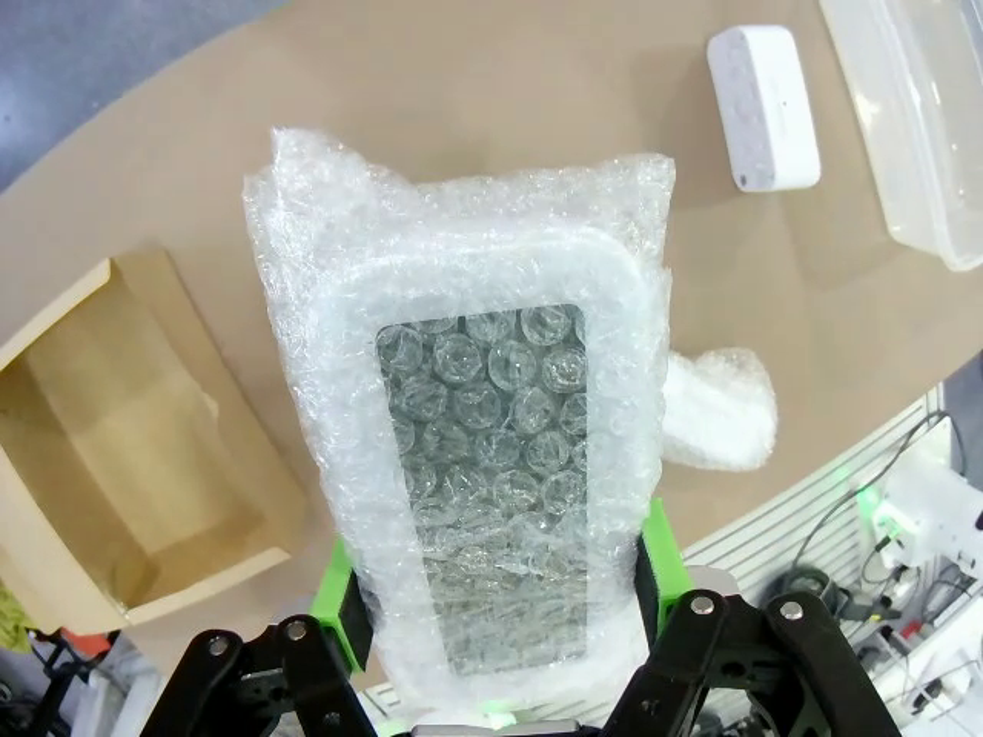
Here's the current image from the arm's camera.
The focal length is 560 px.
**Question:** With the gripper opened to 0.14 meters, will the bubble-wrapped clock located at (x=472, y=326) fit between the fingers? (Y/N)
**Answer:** Y

